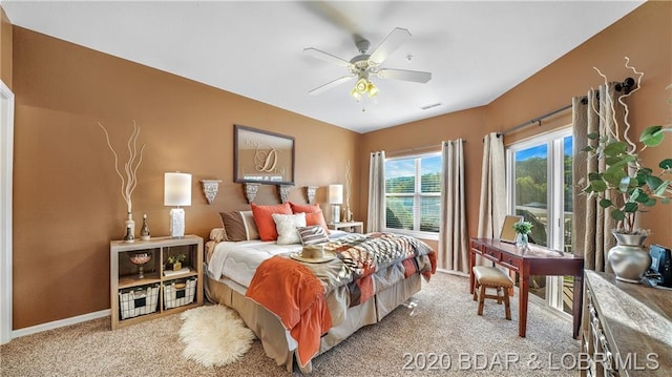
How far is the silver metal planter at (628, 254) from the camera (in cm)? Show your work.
Opposite edges: (628, 233), (628, 282)
True span ≈ 28.9 cm
Apparent span = 282 - 233 = 49 px
Focal length ≈ 250 px
Distance = focal length × true span / apparent span = 250 × 28.9 / 49 = 147.4 cm
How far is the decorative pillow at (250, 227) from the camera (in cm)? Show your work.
Opposite edges: (245, 210), (253, 240)
True span ≈ 38.1 cm
Apparent span = √((253 - 245)² + (240 - 210)²) = 31 px
Distance = focal length × true span / apparent span = 250 × 38.1 / 31 = 307.3 cm
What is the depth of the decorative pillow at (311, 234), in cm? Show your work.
Opposite edges: (298, 236), (328, 233)
True span ≈ 35.5 cm
Apparent span = √((328 - 298)² + (236 - 233)²) = 30 px
Distance = focal length × true span / apparent span = 250 × 35.5 / 30 = 295.8 cm
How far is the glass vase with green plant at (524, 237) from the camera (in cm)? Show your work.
Opposite edges: (525, 221), (521, 248)
True span ≈ 30.3 cm
Apparent span = √((525 - 521)² + (248 - 221)²) = 27 px
Distance = focal length × true span / apparent span = 250 × 30.3 / 27 = 280.6 cm
